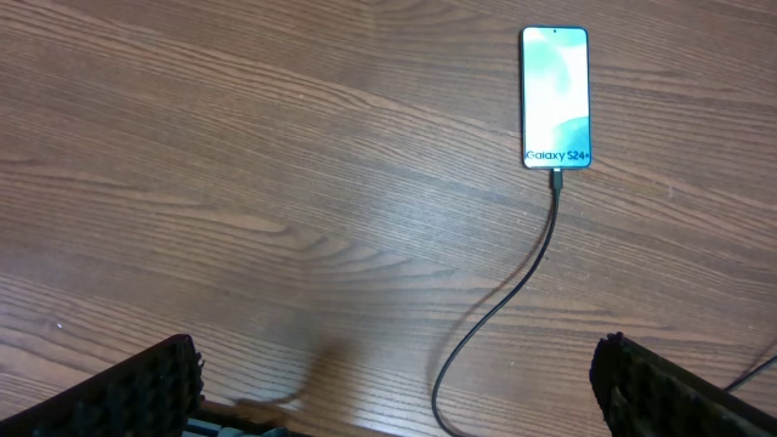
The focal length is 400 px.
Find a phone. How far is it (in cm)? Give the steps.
Pixel: (554, 46)
Opposite edges: (554, 26), (558, 167)
Apparent span = sqrt((558 - 554)^2 + (167 - 26)^2) = 141 px
Real span: about 15.5 cm
Depth = focal length * real span / apparent span = 400 * 15.5 / 141 = 44.0 cm
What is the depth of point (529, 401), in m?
0.421
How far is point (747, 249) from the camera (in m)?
0.442
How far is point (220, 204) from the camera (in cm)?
41.1
